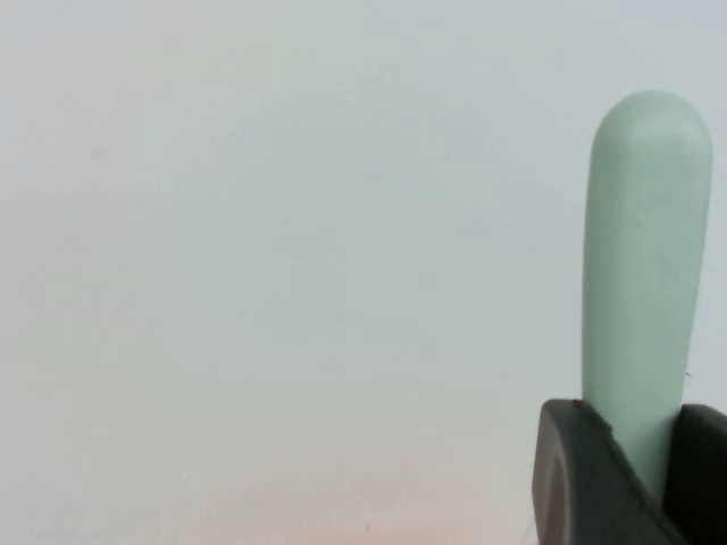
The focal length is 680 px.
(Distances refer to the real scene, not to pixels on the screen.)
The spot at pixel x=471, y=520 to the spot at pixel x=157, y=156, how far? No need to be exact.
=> ~29 cm
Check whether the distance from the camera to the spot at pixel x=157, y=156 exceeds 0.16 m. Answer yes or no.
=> yes
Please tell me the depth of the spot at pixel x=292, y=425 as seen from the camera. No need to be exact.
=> ~34 cm
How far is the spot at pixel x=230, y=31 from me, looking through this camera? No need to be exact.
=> ~27 cm
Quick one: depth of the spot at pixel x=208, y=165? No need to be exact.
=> ~29 cm
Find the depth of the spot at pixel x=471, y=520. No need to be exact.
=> ~42 cm
